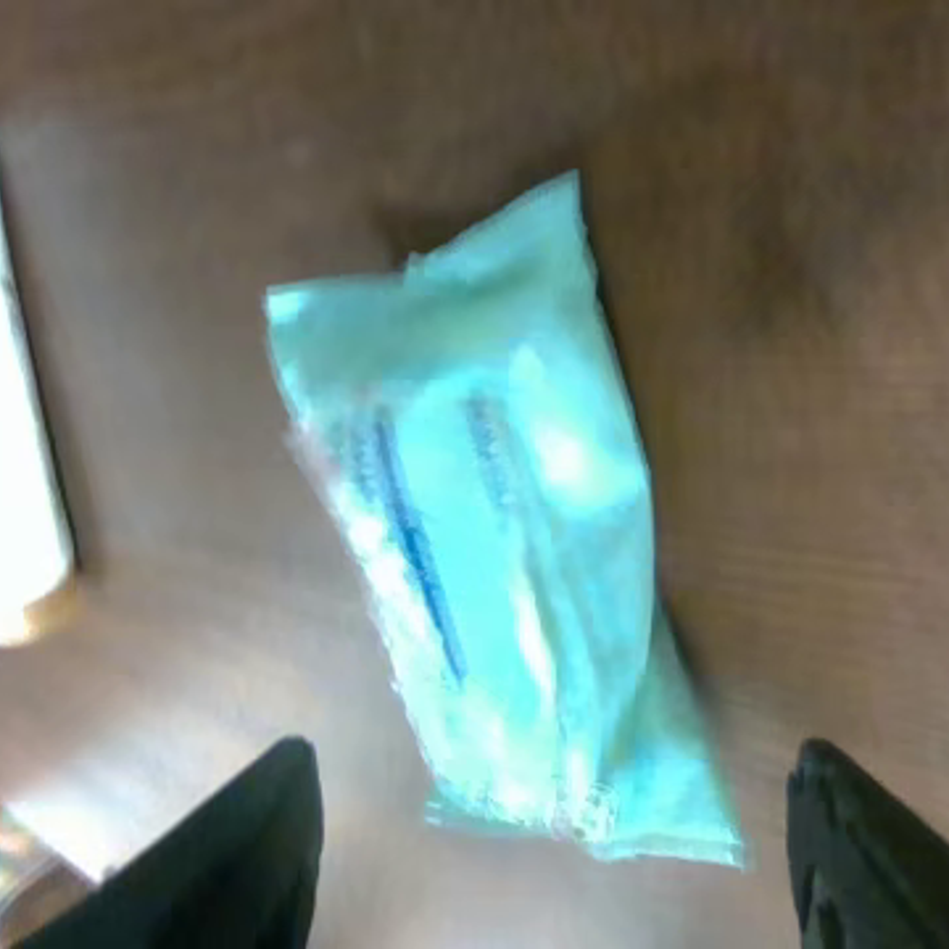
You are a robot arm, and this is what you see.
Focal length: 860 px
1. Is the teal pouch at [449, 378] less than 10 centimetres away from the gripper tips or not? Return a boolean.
true
